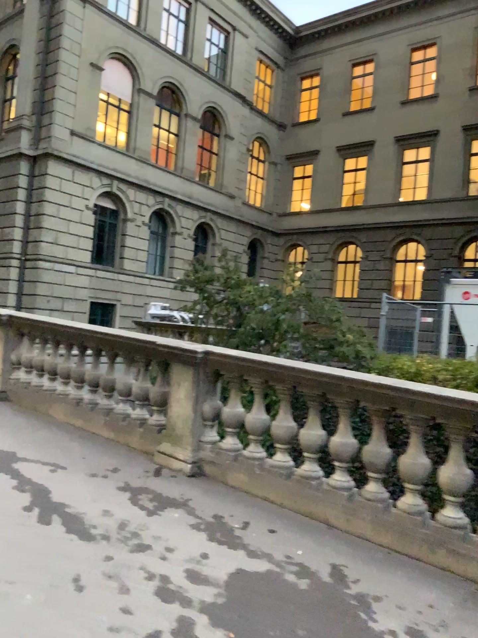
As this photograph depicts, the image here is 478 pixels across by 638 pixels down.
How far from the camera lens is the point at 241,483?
4109 millimetres

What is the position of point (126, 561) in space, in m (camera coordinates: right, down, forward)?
(-0.61, 1.37, 2.92)

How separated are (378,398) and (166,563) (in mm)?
1643

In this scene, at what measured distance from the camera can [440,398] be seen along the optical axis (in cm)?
320

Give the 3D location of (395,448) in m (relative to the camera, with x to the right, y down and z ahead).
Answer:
(1.03, 0.89, 3.47)

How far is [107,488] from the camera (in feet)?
12.8

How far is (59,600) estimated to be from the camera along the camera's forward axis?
2.50 metres

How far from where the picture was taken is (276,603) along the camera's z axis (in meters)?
2.67

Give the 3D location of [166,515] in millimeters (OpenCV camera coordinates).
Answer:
(-475, 1357, 3535)

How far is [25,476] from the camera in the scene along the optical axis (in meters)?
3.98

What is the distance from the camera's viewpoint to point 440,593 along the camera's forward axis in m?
2.89

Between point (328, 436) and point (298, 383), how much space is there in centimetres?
42

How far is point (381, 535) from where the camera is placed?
11.1 feet

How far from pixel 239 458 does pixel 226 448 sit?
138 millimetres

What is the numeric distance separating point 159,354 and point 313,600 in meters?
2.61

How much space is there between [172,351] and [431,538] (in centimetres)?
246

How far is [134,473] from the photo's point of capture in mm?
4230
